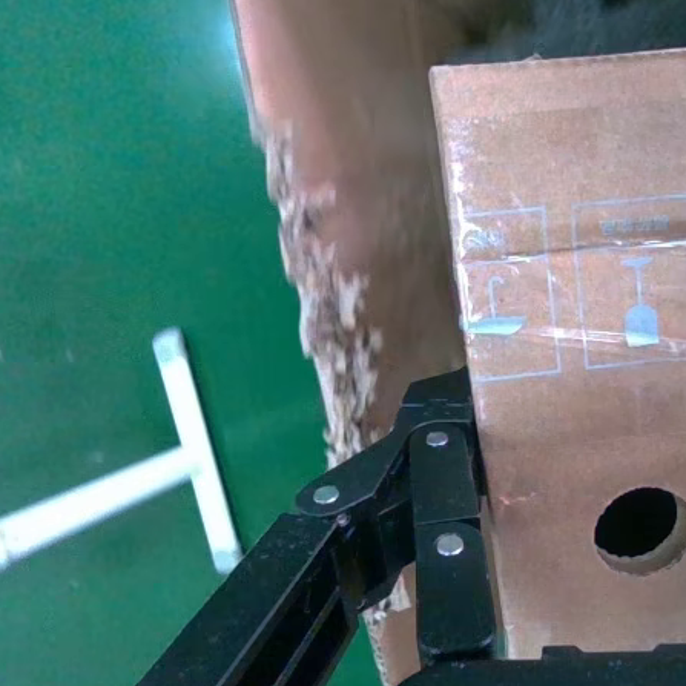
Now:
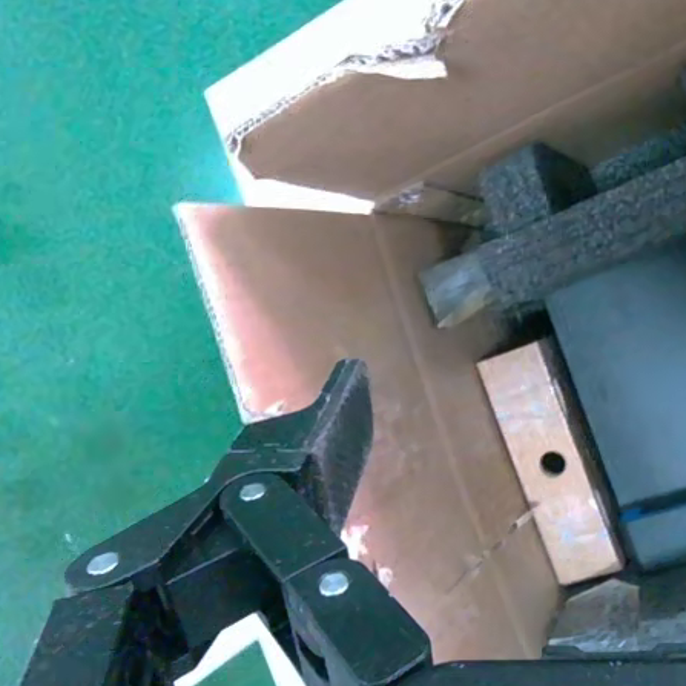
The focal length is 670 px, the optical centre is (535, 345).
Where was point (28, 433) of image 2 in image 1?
out of view
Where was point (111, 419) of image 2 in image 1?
[52, 248]
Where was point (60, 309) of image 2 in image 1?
[3, 119]
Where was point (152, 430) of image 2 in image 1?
[98, 264]
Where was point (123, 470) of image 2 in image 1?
[62, 304]
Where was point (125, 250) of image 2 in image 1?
[83, 61]
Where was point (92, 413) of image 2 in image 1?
[32, 239]
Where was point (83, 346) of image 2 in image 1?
[27, 163]
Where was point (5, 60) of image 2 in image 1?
out of view
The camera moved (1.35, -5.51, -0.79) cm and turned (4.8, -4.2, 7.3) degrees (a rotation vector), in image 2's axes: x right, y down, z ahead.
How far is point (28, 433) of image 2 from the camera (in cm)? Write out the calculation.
Same point in image 1: out of view, so can't triangulate
Depth ≈ 66.7 cm
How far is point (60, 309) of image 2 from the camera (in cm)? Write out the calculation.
Same point in image 1: (3, 119)
Lens distortion: too large to triangulate
Depth ≈ 62.9 cm
